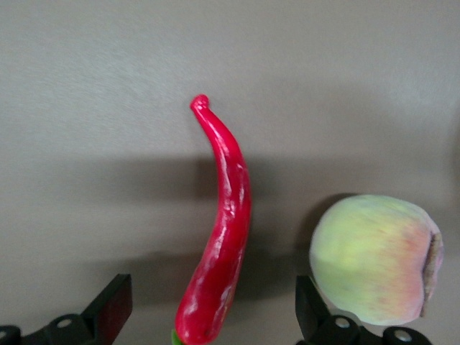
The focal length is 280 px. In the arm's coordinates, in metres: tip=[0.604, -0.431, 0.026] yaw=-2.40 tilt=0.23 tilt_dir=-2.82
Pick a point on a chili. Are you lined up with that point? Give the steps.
Chili: at (206, 301)
Spot straight below the gripper: (214, 280)
Error right in the image ≈ -0.005 m
Error up in the image ≈ -0.013 m
Image right, in the arm's axes = (cos(yaw), sin(yaw)) = (cos(-2.40), sin(-2.40)) = (-0.737, -0.675)
Image up, in the arm's axes = (-sin(yaw), cos(yaw)) = (0.675, -0.737)
Move = error right × image right + error up × image up = -0.005 × (-0.737, -0.675) + (-0.013) × (0.675, -0.737) = (-0.005, 0.013) m
New position = tip + move = (0.604, -0.431) + (-0.005, 0.013) = (0.599, -0.418) m
Distance to move = √((-0.005)² + 0.013²) = 0.014 m
Lined up (within 0.02 m)? 0.014 < 0.02, so yes
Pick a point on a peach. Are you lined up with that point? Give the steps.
Peach: at (376, 249)
Spot straight below the gripper: (214, 280)
Error right in the image ≈ 0.086 m
Error up in the image ≈ 0.021 m
Image right, in the arm's axes = (cos(yaw), sin(yaw)) = (cos(-2.40), sin(-2.40)) = (-0.737, -0.675)
Image up, in the arm's axes = (-sin(yaw), cos(yaw)) = (0.675, -0.737)
Move = error right × image right + error up × image up = 0.086 × (-0.737, -0.675) + 0.021 × (0.675, -0.737) = (-0.049, -0.074) m
New position = tip + move = (0.604, -0.431) + (-0.049, -0.074) = (0.555, -0.505) m
Distance to move = √((-0.049)² + (-0.074)²) = 0.089 m
Lined up (within 0.02 m)? 0.089 ≥ 0.02, so no
